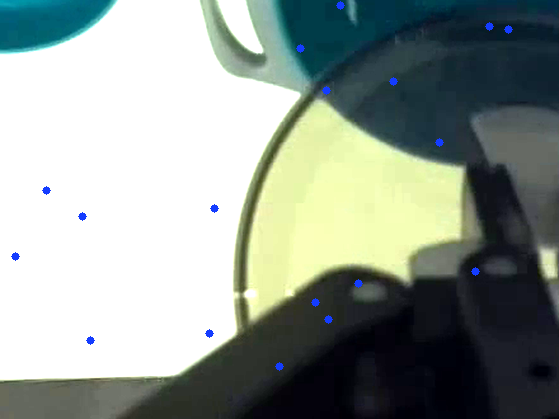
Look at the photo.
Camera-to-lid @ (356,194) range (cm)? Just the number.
18.3
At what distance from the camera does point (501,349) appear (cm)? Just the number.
10.2
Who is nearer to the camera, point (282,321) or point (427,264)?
point (282,321)
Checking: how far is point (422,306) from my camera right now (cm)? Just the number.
12.8
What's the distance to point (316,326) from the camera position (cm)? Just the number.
11.5
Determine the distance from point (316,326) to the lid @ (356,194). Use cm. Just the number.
7.1
